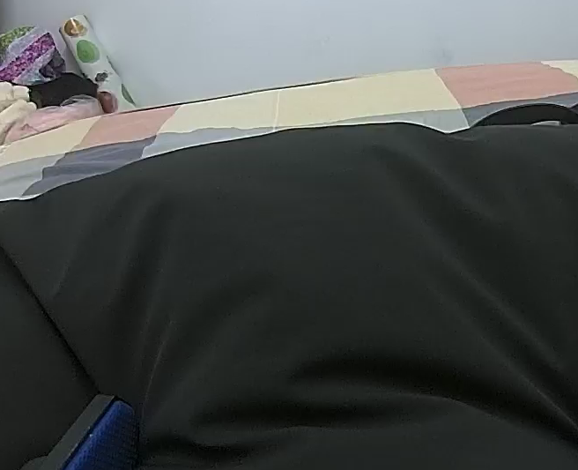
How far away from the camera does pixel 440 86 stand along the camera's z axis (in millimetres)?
766

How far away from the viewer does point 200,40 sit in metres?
1.831

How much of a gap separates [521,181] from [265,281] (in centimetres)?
6.8

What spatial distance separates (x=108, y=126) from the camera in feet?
3.142

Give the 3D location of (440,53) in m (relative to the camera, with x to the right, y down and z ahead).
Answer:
(0.494, -0.610, 1.689)

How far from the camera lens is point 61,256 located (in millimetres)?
138

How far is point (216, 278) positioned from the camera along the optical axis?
0.119 meters

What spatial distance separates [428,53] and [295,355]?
5.807 feet

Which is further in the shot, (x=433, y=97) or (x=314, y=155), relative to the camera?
(x=433, y=97)

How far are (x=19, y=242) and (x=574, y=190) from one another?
6.03 inches

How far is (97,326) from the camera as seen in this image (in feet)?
0.410

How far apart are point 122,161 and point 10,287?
64.5 centimetres

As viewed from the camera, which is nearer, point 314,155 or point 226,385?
point 226,385

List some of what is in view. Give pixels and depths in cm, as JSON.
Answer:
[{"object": "black padded jacket", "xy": [336, 294], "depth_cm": 11.2}]

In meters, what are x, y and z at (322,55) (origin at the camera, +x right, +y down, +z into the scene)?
(0.105, -0.609, 1.780)

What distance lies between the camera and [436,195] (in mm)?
123

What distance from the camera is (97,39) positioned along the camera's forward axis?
6.157ft

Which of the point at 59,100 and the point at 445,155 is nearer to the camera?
the point at 445,155
